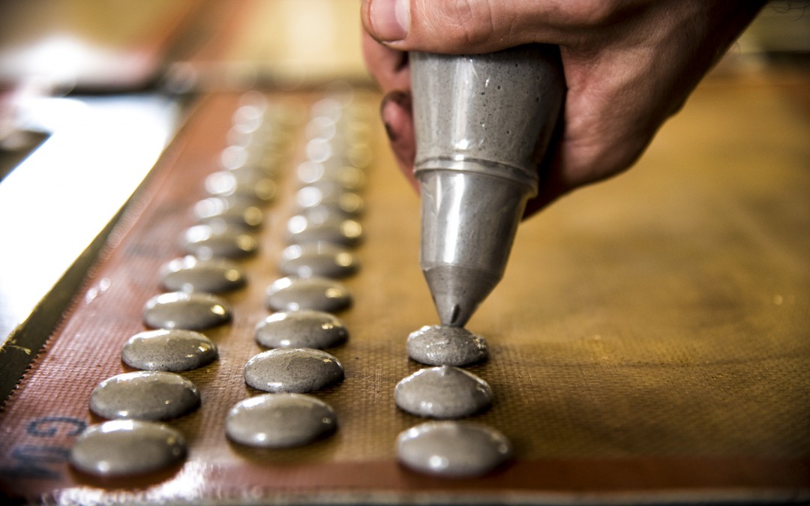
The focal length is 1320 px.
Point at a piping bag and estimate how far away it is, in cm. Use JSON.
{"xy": [477, 163], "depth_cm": 41.5}
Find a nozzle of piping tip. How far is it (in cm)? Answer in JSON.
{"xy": [466, 236], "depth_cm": 41.2}
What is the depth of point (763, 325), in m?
0.48
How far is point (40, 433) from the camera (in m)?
0.39
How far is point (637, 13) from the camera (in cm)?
41.9
